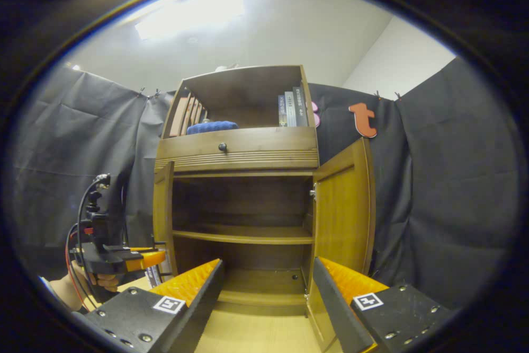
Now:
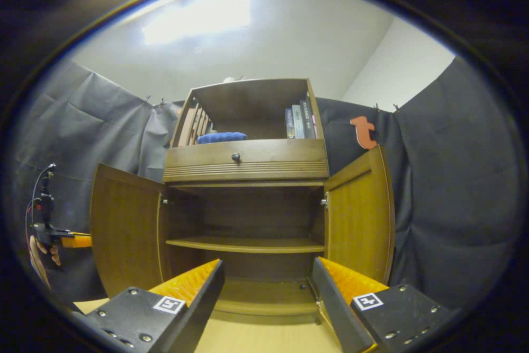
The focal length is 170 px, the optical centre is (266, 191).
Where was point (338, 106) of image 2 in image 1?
[336, 93]
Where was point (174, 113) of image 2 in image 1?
[168, 103]
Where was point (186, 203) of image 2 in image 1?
[179, 193]
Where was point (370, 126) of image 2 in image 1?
[370, 114]
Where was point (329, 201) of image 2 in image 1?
[317, 192]
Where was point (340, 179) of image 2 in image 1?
[327, 170]
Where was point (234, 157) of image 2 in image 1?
[221, 147]
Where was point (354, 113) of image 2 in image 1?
[353, 100]
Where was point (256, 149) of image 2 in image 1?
[244, 138]
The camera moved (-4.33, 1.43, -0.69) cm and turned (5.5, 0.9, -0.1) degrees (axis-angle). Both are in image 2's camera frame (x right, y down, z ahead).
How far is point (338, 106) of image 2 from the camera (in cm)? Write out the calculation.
In image 1: (336, 93)
Lens distortion: too large to triangulate
Estimated depth ≈ 98.7 cm
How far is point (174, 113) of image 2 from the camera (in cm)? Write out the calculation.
In image 1: (168, 103)
Lens distortion: too large to triangulate
Estimated depth ≈ 90.4 cm
